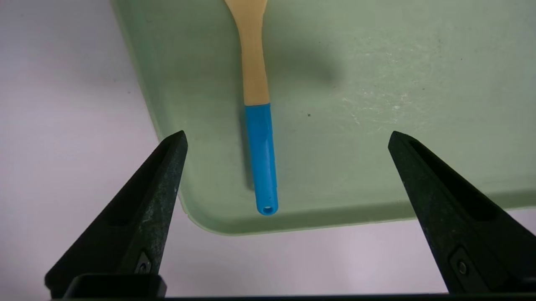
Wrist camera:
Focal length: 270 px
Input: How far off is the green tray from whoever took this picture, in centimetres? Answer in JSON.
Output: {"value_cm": 15.4}
